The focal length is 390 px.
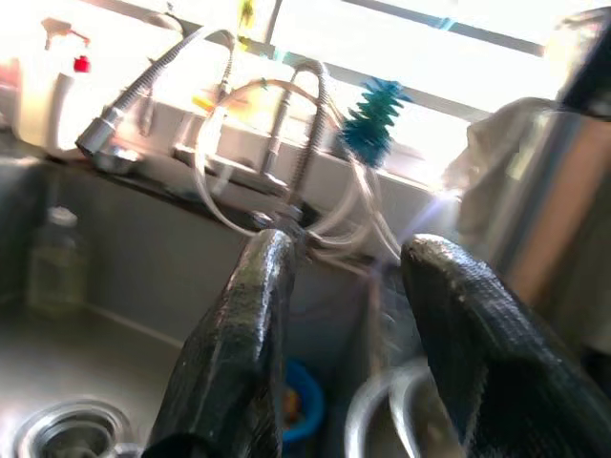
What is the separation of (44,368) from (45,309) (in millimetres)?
123

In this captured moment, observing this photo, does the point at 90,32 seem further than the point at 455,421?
Yes

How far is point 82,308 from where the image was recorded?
615mm

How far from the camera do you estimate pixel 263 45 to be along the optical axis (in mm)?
562

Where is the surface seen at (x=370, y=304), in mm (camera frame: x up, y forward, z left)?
(-94, 436, -72)

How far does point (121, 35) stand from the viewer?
1.941 feet

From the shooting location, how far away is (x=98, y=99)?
59.8cm

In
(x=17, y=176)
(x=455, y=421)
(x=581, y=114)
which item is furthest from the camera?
(x=17, y=176)

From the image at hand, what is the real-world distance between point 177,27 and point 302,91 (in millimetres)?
226

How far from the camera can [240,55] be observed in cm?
56.4

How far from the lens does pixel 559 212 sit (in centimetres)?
31.2

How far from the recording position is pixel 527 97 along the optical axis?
0.409 m

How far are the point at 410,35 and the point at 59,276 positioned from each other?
2.101ft

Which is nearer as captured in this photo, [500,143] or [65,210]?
[500,143]

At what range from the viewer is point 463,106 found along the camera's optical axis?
554 mm

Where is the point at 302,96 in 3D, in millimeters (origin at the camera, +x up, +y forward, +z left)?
(174, 529, 8)

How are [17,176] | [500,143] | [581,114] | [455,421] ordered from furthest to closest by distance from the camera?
[17,176] > [500,143] > [581,114] > [455,421]

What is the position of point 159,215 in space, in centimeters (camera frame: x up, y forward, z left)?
(1.1, 57.5, 22.3)

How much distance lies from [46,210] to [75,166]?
0.085m

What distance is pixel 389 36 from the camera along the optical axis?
57.5 centimetres

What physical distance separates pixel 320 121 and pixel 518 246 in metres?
0.221

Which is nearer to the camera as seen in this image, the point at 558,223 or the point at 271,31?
the point at 558,223

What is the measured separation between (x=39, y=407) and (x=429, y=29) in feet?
2.323
